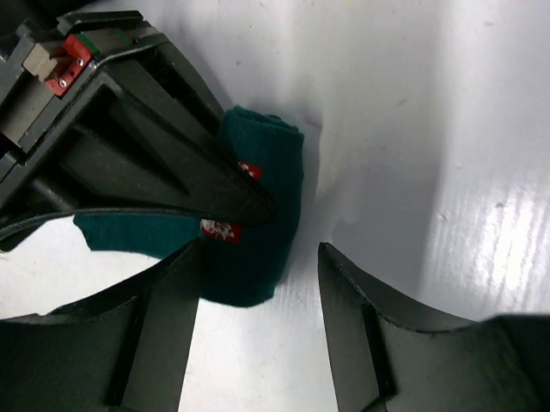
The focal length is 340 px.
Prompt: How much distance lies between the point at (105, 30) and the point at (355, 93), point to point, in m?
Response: About 0.099 m apart.

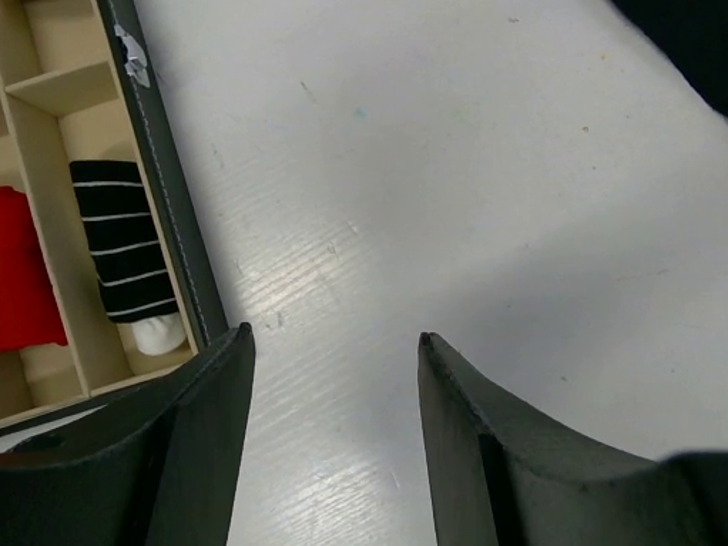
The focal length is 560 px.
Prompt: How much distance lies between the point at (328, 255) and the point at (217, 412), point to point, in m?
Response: About 0.214 m apart.

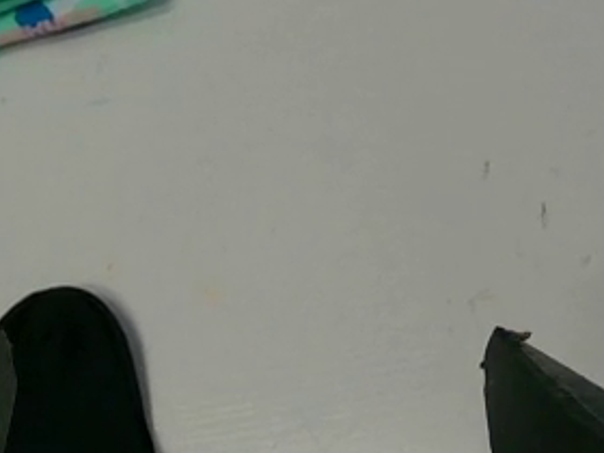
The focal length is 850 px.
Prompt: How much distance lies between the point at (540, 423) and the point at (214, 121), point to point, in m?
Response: About 0.388 m apart.

